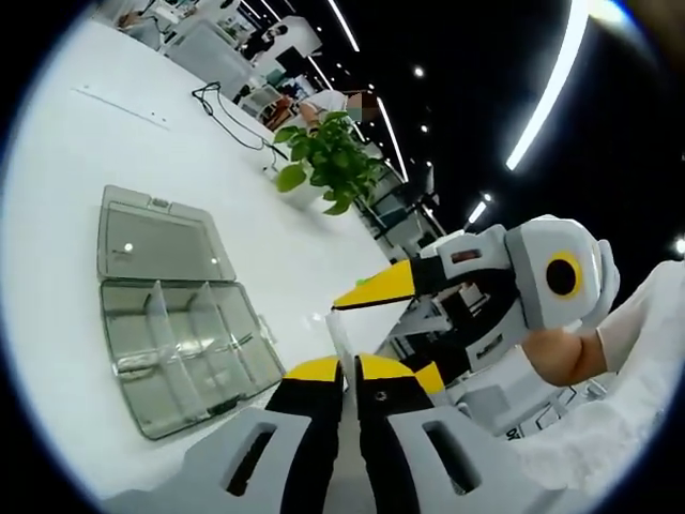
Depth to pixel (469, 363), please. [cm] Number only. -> 11.7
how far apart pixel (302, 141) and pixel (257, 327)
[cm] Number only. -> 54.0
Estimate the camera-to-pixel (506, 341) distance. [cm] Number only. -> 12.1
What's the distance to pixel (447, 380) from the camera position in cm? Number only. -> 11.4
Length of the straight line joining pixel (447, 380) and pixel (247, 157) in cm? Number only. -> 70.1
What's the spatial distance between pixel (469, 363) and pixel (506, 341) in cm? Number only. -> 3.6
